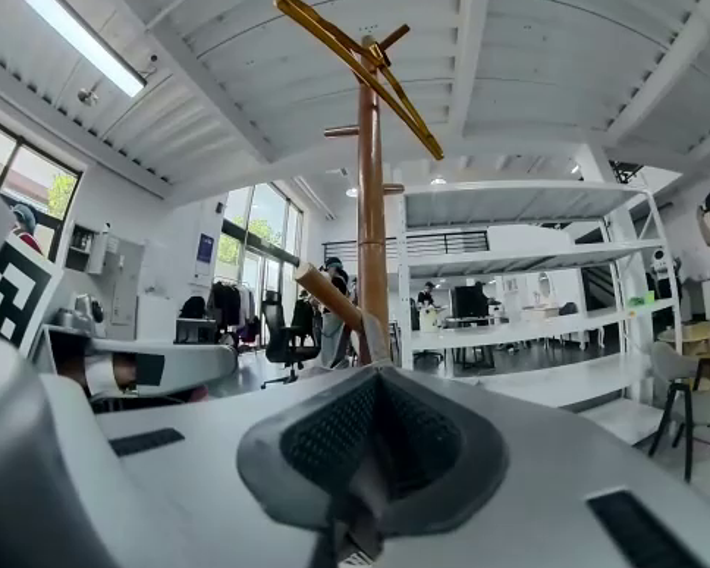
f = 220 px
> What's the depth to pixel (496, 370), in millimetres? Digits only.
2628
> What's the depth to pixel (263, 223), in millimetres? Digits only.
5121
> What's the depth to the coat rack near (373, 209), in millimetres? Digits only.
244
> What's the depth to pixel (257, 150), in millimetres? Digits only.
2012
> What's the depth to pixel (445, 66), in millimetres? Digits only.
1151
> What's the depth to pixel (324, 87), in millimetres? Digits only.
1455
